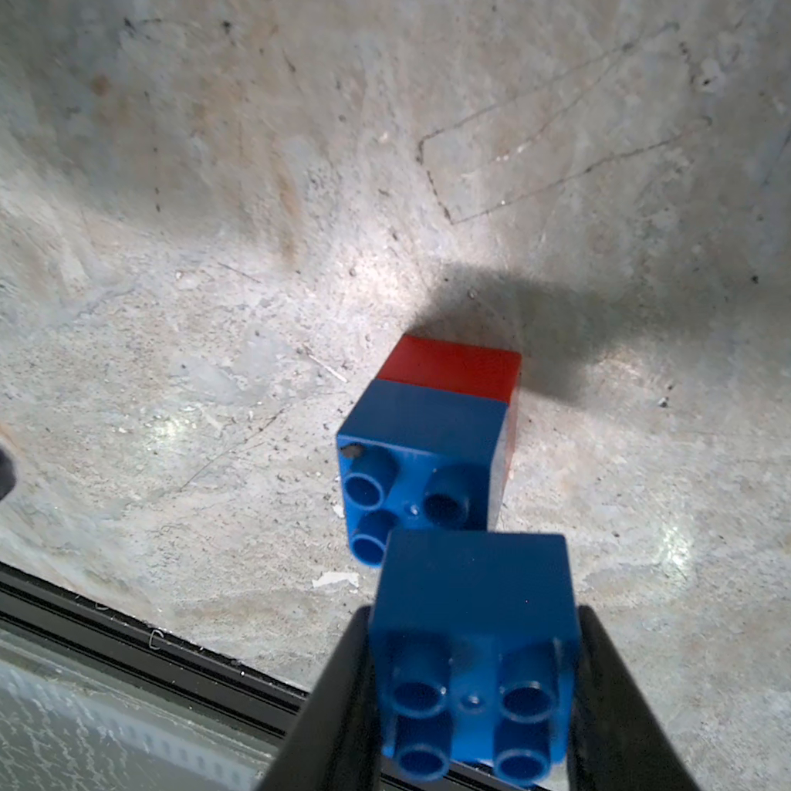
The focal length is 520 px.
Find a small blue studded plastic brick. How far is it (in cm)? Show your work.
Location: (472, 631)
Edges: (372, 654), (576, 661)
Size in pixels = sqrt((576 - 372)^2 + (661 - 654)^2) = 204 px
True size ≈ 3.2 cm
Depth = focal length * true size / size in pixels = 520 * 3.2 / 204 = 8.2 cm
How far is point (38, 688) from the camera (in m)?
0.296
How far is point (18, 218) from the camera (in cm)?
14.5
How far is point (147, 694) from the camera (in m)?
0.266
